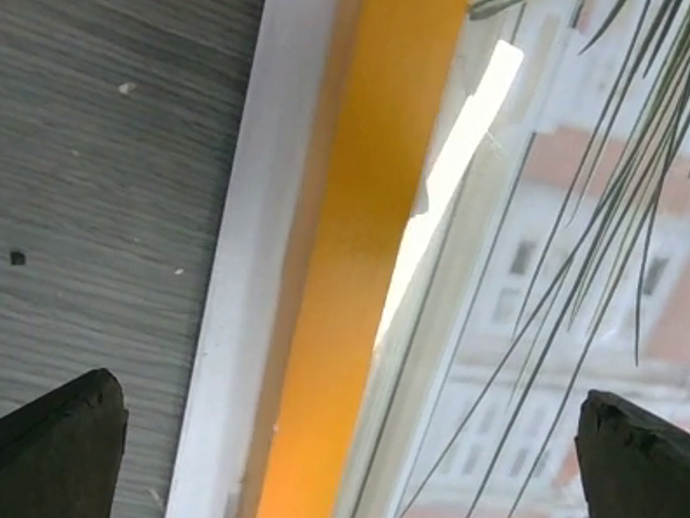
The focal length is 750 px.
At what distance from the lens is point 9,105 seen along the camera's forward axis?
0.164 m

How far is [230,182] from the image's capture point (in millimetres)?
181

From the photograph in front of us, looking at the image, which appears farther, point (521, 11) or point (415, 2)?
point (521, 11)

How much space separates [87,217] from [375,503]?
0.412 feet

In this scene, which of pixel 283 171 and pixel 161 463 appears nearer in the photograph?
pixel 283 171

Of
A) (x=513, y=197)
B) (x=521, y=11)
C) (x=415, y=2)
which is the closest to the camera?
(x=415, y=2)

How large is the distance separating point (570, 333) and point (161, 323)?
118 millimetres

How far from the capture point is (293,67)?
0.173m

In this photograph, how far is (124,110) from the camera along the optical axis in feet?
0.556

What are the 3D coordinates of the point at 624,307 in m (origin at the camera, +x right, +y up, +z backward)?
(0.083, -0.015, -0.220)

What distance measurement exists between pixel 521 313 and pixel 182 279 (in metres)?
0.096

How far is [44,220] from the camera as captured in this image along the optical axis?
17.6 centimetres

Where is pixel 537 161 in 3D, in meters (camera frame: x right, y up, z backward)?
(0.050, 0.025, -0.195)

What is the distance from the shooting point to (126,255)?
0.184 meters

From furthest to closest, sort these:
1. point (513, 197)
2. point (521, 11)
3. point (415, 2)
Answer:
point (513, 197) > point (521, 11) > point (415, 2)

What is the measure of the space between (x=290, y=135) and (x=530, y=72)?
6.0cm

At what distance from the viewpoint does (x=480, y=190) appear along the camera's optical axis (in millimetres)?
196

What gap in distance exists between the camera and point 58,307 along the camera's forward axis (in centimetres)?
18.6

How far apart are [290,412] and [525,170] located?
0.282 feet

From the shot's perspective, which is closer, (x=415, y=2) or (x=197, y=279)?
(x=415, y=2)

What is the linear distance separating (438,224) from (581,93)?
0.157ft

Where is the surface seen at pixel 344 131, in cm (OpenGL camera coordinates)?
(0.0, 2.6, -15.9)

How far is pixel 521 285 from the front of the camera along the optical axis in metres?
0.211
